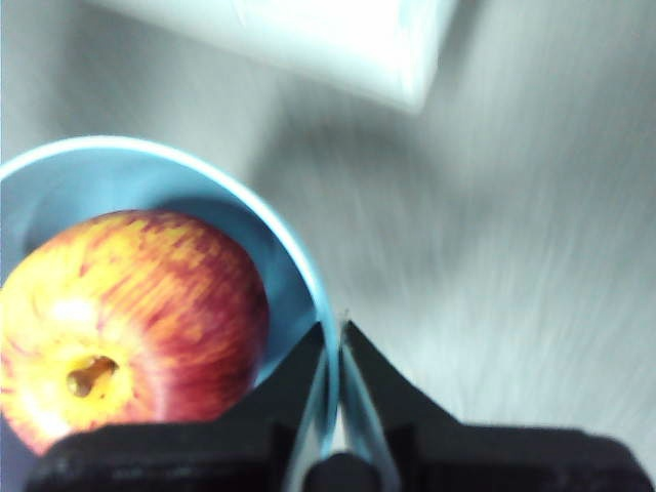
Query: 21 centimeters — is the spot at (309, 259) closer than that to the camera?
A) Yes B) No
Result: A
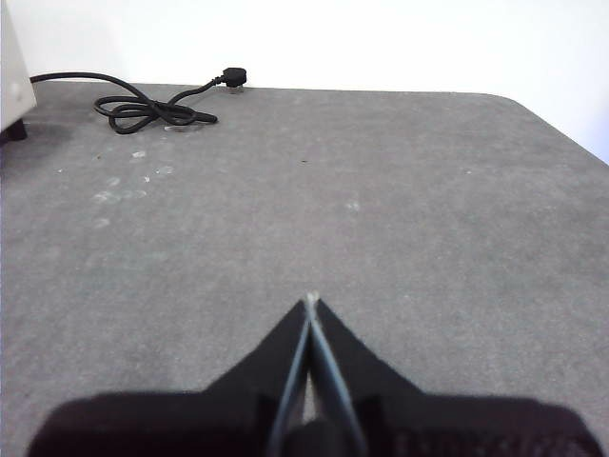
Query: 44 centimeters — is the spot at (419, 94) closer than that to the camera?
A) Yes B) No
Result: B
